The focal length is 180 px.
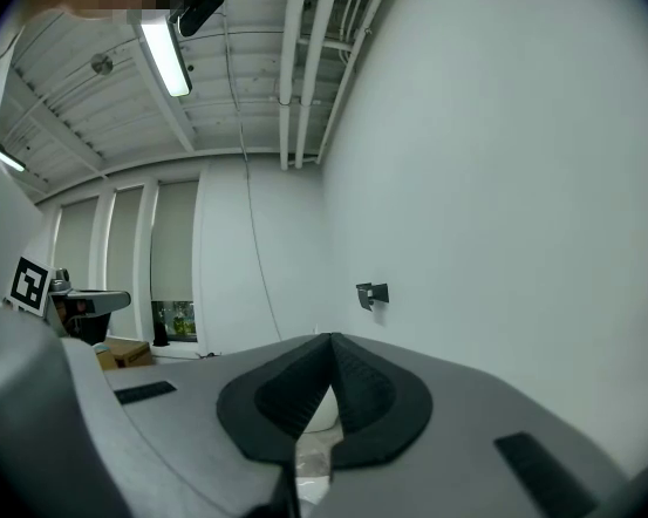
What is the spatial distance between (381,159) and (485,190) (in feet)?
1.932

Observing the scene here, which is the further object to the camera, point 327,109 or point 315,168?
point 315,168

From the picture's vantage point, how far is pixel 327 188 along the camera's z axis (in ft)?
6.254

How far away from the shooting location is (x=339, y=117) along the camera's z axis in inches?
53.38

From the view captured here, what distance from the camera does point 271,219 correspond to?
1996 millimetres

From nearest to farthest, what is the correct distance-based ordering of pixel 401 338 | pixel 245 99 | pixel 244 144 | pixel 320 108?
pixel 401 338, pixel 245 99, pixel 320 108, pixel 244 144

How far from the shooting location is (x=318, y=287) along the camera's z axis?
1969 millimetres

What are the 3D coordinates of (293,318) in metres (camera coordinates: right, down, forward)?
(-0.335, 0.652, 1.898)

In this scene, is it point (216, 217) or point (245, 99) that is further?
point (216, 217)

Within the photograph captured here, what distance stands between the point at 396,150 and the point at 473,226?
19.66 inches

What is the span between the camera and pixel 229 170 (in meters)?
1.980

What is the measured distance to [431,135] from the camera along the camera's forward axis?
18.30 inches

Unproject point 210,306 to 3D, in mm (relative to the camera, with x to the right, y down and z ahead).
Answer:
(-1255, 540, 1763)

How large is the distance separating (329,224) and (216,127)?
1.819 m

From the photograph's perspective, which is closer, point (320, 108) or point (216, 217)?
point (320, 108)

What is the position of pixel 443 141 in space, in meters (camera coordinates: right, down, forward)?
(0.382, -0.371, 0.424)

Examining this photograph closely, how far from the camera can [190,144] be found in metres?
1.568

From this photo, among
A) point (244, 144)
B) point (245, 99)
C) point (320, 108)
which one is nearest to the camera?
point (245, 99)

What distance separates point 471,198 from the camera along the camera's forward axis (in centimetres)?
37.8

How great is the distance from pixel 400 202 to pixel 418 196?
12.1cm

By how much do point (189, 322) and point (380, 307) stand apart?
230.6cm

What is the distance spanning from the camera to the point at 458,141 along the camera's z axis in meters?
0.373

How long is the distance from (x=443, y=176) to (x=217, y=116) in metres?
2.292
